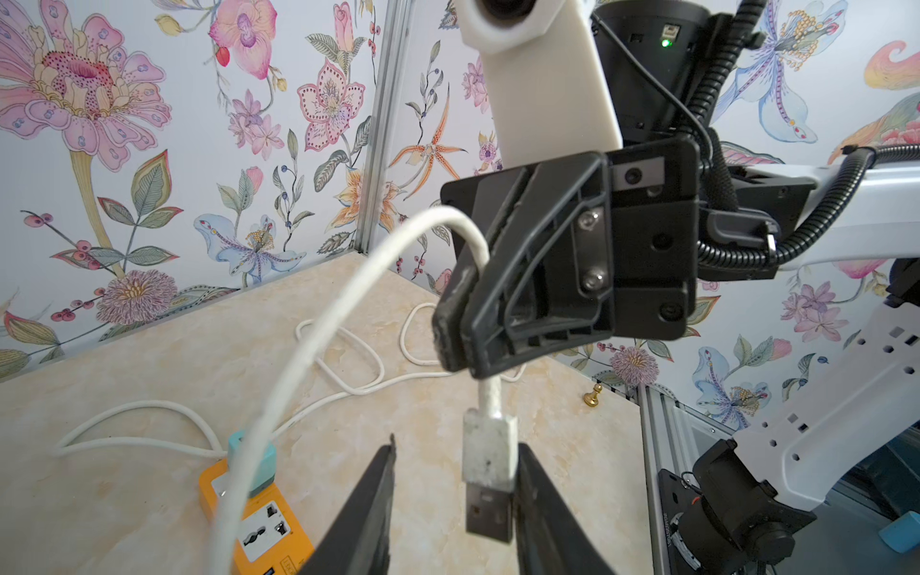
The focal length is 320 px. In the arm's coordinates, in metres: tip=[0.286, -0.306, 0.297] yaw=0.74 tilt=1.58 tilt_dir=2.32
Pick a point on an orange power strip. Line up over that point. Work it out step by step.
Orange power strip: pixel (276, 547)
Going straight down, the gripper lands at: (456, 462)
Offset right in the image ≈ -0.088 m
Offset up in the image ≈ 0.088 m (measured in the arm's xy plane; from this camera angle, the point appears below the landing spot)
Image right, in the arm's axes = (cos(yaw), sin(yaw)) = (cos(0.74), sin(0.74)) = (0.738, 0.674)
Image up, in the arm's axes = (-sin(yaw), cos(yaw)) = (-0.674, 0.738)
Move = offset right · image right + offset up · image up = -0.088 · (0.738, 0.674) + 0.088 · (-0.674, 0.738) = (-0.124, 0.006) m
Goal = tip + move = (0.286, -0.306) + (-0.124, 0.006) = (0.162, -0.300) m
Length of the move = √((-0.124)² + 0.006²) = 0.124 m
Lined up to begin with (within 0.02 m)? 0.124 ≥ 0.02, so no
